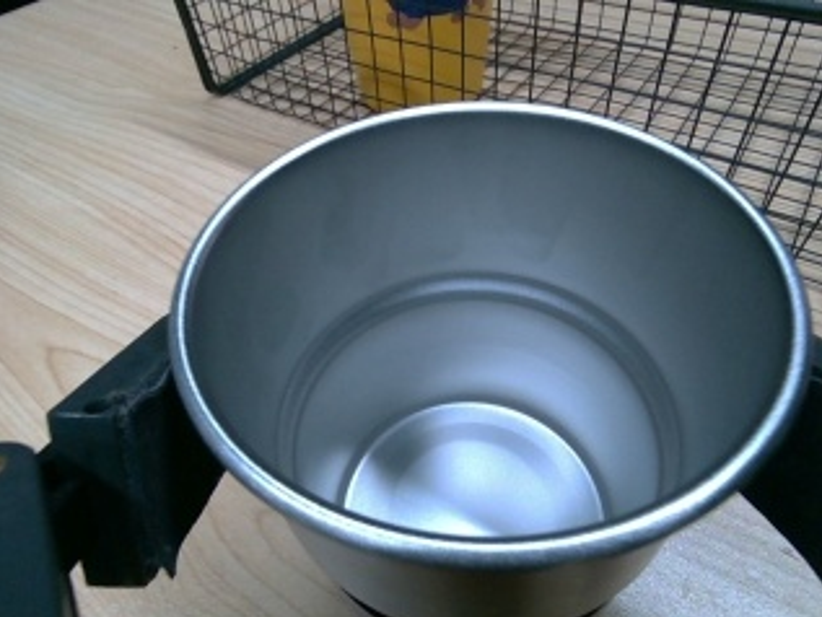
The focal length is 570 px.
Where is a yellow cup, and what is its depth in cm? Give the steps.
Position in the image: (395, 50)
Edges: (351, 55), (486, 55)
Size in pixels = 486 - 351 = 135 px
Actual size ≈ 5.9 cm
Depth = focal length × actual size / size in pixels = 570 × 5.9 / 135 = 24.9 cm
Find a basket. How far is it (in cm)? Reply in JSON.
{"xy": [802, 55], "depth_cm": 27.6}
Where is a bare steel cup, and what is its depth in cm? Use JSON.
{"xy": [491, 317], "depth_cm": 10.9}
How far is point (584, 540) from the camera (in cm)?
4.5
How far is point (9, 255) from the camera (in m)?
0.216
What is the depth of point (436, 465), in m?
0.115
